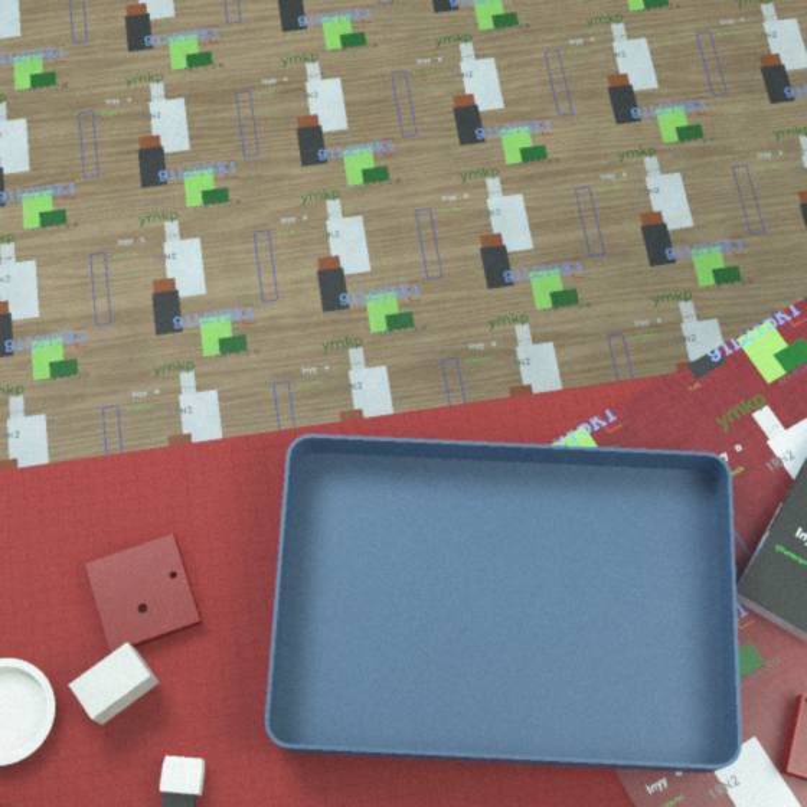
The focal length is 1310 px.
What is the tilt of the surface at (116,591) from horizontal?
roughly 0 degrees

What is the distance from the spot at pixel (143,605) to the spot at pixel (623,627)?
roughly 32.1 centimeters

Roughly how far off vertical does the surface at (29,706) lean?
roughly 90 degrees

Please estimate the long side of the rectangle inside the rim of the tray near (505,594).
roughly 29.2 centimeters

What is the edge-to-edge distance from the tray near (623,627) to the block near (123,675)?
roughly 7.6 centimeters

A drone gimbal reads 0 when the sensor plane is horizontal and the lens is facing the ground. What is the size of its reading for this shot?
roughly 20 degrees

